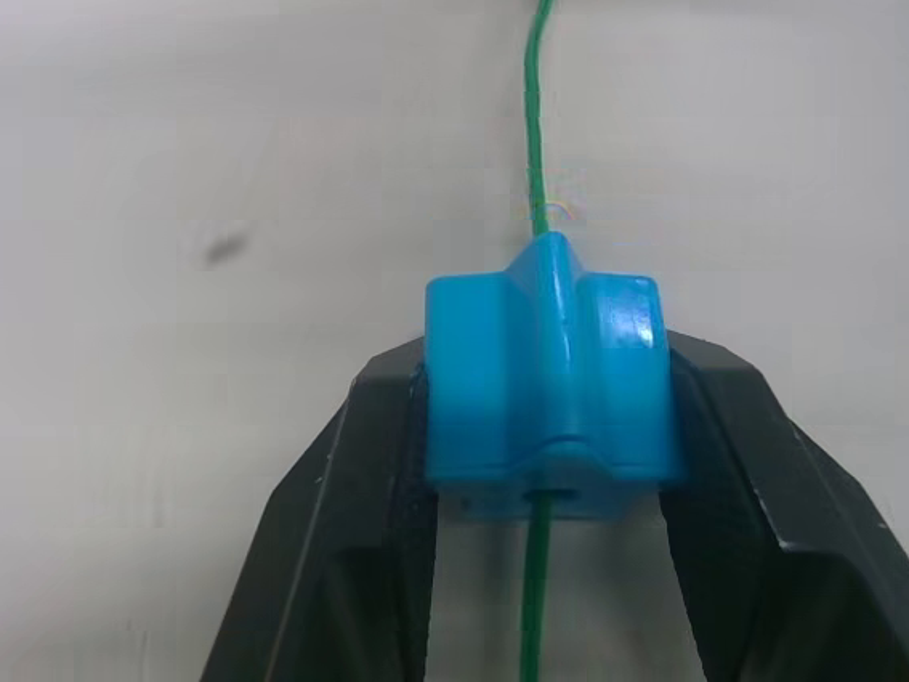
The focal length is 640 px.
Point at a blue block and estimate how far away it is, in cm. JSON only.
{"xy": [550, 397], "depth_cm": 7.2}
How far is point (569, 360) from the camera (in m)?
0.074
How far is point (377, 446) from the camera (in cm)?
6.6
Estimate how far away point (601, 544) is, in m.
0.087
